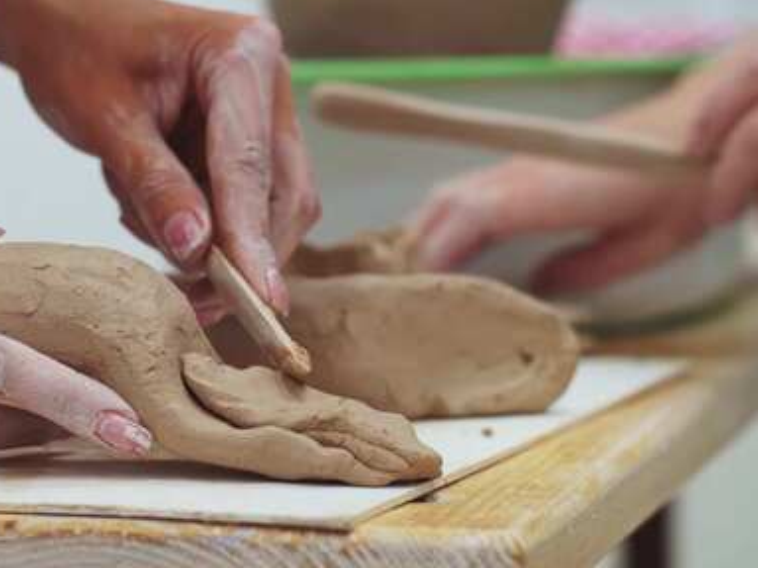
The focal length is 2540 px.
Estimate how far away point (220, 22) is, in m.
0.69
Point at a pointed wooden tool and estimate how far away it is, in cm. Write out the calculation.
Position in the image: (499, 127)
Endpoints: (313, 99), (705, 163)
Size in pixels = √((705 - 313)² + (163 - 99)²) = 397 px
Actual size ≈ 13.5 cm
Depth = focal length · actual size / size in pixels = 2540 · 13.5 / 397 = 86.4 cm
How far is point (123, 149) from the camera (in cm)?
66.7
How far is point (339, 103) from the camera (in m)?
0.84
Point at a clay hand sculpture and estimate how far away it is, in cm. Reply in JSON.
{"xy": [157, 359], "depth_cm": 59.2}
